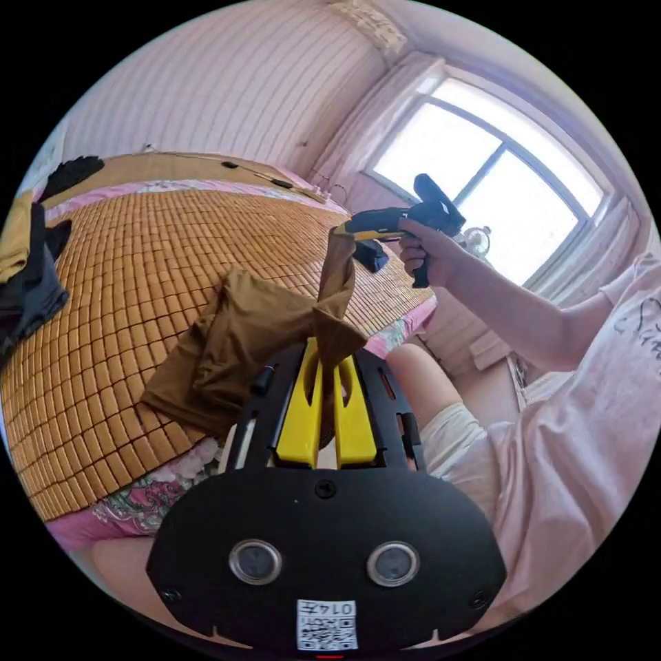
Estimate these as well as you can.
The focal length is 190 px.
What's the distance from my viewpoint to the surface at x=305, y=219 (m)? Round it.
0.74 m
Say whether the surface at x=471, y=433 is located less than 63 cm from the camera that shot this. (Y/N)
Y
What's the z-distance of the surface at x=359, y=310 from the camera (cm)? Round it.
50 cm
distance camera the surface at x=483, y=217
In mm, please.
1173 mm
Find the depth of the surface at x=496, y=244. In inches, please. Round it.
46 in
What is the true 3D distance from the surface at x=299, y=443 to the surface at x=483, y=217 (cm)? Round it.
200 cm
